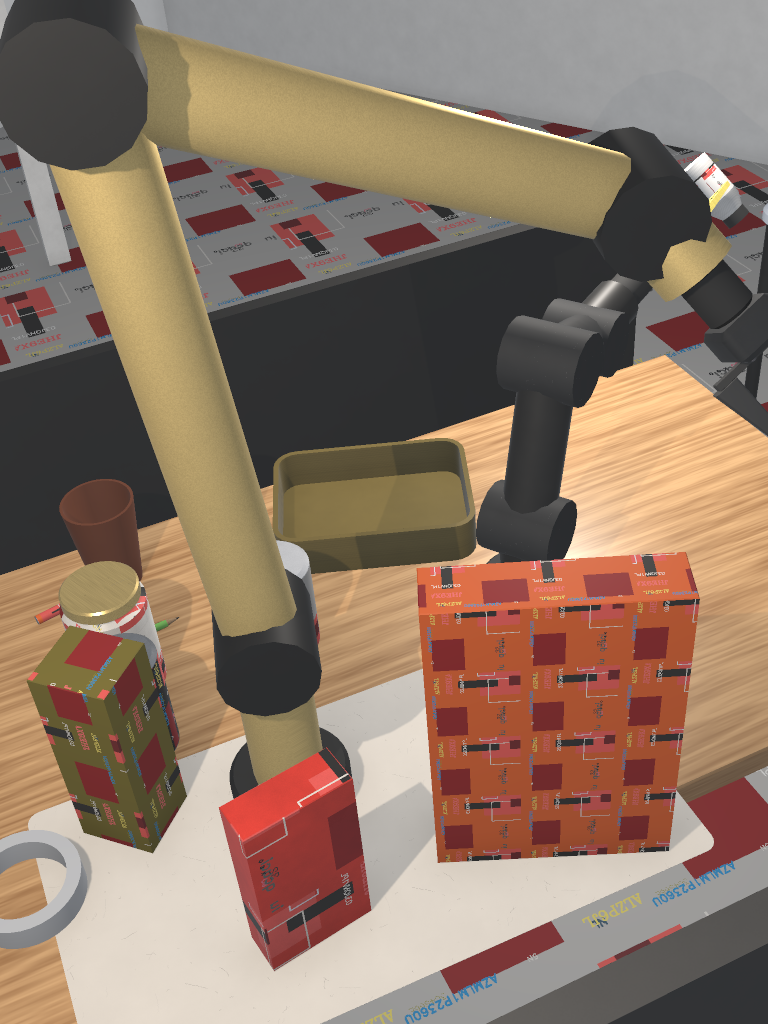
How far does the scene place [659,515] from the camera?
138.7 centimetres

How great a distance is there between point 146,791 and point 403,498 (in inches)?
20.23

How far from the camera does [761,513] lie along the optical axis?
1.38 meters

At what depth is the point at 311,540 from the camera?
132.3 cm

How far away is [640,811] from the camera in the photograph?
1.01 metres

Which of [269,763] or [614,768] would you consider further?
[269,763]

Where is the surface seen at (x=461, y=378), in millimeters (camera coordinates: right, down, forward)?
(102, -176, 1627)

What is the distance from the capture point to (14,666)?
127.8 centimetres

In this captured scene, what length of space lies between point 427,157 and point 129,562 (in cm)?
67.9

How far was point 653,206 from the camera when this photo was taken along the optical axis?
34.58 inches

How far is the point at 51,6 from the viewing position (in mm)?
658

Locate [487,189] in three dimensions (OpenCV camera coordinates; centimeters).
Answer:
(6.9, -21.6, 82.6)

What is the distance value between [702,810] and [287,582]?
1.14m

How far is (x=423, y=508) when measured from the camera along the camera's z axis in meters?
1.42

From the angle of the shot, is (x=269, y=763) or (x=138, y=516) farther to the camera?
(x=138, y=516)

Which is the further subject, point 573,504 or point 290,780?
point 573,504

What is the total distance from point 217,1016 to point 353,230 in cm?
272.8
